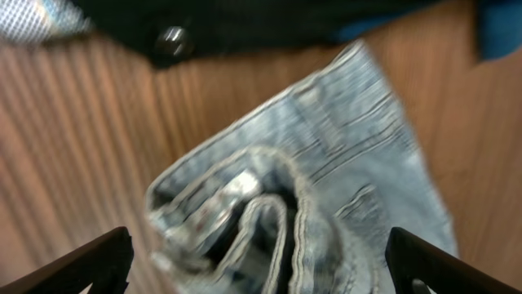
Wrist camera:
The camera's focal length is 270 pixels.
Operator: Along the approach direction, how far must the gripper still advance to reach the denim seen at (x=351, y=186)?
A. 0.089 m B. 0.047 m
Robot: A
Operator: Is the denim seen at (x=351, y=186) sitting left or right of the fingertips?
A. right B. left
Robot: A
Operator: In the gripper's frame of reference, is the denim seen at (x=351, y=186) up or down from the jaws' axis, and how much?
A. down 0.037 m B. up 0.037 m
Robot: A
